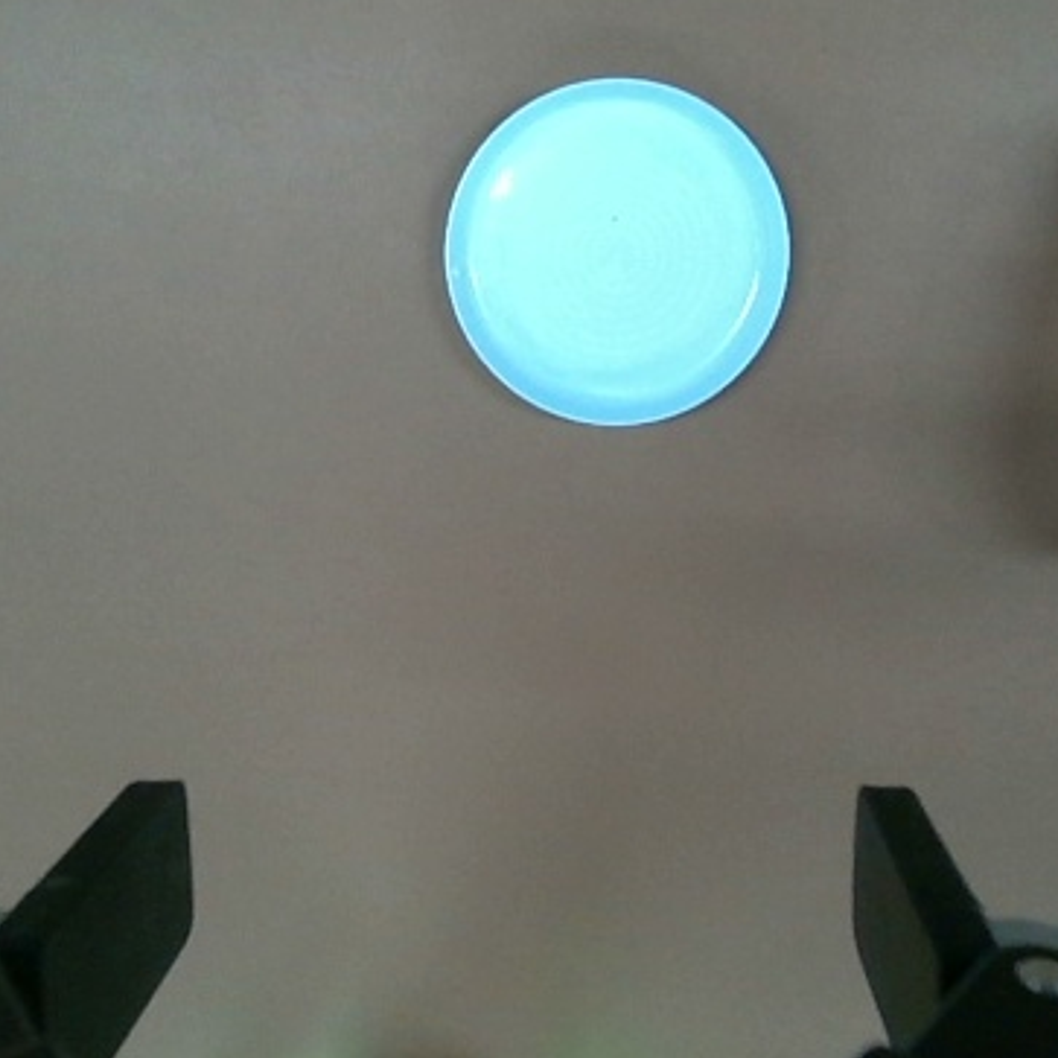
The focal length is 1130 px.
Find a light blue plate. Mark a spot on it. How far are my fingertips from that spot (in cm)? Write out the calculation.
Where the fingertips would meet: at (521, 850), depth ≈ 16.4 cm
Light blue plate: at (619, 234), depth ≈ 61.8 cm
Ahead = object depth - fingertip depth = 61.8 - 16.4 = 45.4 cm
Right of the fingertips ≈ 2.5 cm
Down from the fingertips ≈ -16.5 cm
Distance = sqrt(ahead^2 + right^2 + down^2) = sqrt(45.4^2 + 2.5^2 + (-16.5)^2) = 48.4 cm
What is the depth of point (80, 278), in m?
0.626
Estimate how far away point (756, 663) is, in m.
0.667
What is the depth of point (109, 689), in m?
0.666
